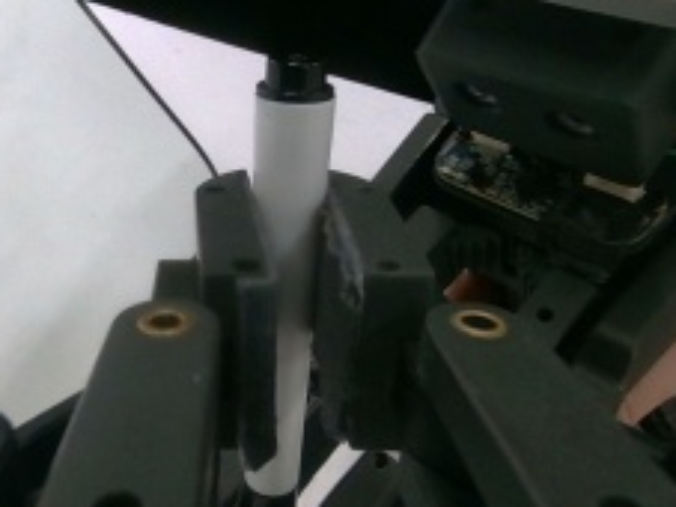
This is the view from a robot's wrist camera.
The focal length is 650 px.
Of the two, the spot at 534,90 and the spot at 171,213, the farther is the spot at 171,213.
The estimated depth of the spot at 189,287 from the camera is 3 inches.
A straight line from the spot at 534,90 to the spot at 189,287 would be 3 inches long.
The camera is separated from the spot at 55,359 by 8 inches.
A string stretched from the spot at 171,213 to the spot at 46,195 would measure 2 inches.
